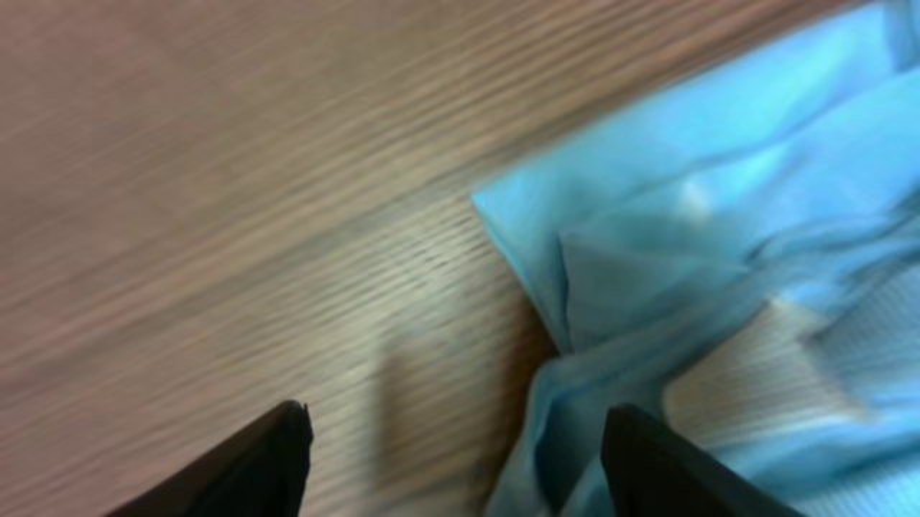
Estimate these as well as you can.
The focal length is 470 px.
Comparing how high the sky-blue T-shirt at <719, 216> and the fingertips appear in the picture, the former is higher.
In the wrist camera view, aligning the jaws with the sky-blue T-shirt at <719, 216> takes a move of 0.079 metres to the right and 0.024 metres up.
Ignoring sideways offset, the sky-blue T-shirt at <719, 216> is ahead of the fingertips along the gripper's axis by 0.061 metres.
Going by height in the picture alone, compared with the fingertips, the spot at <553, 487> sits lower.
